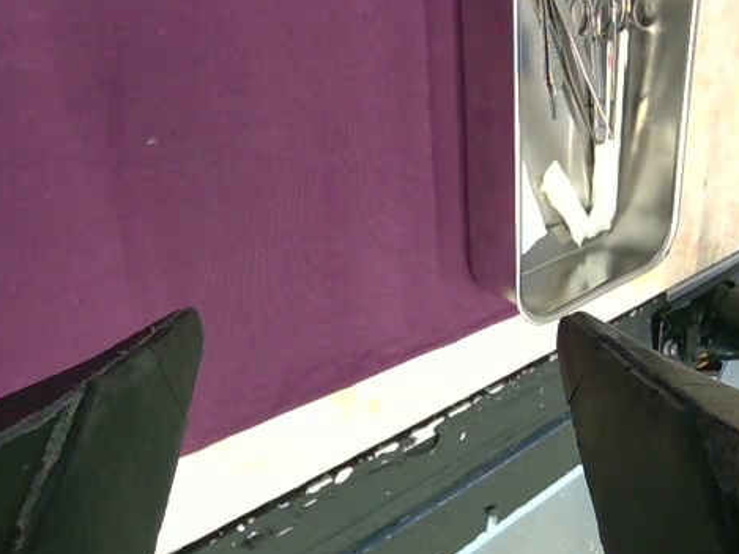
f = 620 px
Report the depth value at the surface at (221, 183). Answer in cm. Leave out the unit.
26
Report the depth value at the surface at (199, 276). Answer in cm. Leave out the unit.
27
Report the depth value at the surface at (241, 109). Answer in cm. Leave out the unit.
26
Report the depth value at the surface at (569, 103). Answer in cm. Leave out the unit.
38
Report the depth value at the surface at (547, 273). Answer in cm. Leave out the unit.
41
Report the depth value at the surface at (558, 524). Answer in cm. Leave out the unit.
52
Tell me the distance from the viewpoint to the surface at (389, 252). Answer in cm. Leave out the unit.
33
